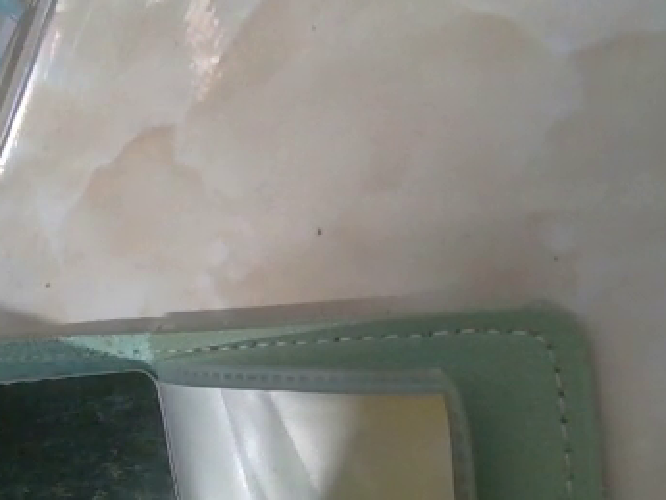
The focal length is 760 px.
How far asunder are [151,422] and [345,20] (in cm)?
6.2

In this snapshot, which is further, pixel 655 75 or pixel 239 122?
pixel 239 122

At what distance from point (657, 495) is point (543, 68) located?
46mm

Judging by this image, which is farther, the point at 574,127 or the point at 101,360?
the point at 101,360

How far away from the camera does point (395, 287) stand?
8.9 cm

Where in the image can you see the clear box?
(22, 54)

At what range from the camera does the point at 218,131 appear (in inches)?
3.87

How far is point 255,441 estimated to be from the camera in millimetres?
101

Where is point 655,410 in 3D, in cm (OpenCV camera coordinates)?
(3.3, 1.6, 7.7)

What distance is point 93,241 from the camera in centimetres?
11.2

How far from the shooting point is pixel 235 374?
10.1cm

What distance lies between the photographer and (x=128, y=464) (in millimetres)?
109

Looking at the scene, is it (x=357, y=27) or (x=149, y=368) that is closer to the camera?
(x=357, y=27)

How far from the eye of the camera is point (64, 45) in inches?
4.29

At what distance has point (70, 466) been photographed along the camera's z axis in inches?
4.38

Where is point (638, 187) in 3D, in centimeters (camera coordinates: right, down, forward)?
(3.0, -0.6, 7.5)

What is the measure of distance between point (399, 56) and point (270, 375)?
4.3 cm

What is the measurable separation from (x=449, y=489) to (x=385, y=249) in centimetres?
2.9
